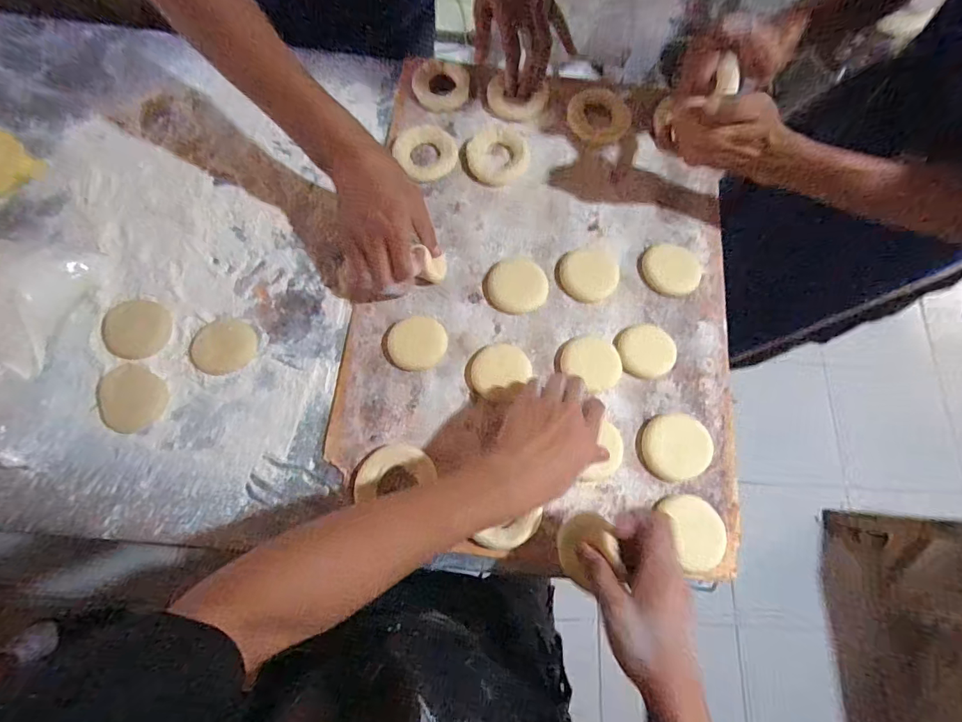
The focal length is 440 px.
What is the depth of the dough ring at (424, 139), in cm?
54.3
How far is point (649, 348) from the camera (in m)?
0.48
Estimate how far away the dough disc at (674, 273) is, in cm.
51.4
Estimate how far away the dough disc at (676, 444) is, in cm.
45.3
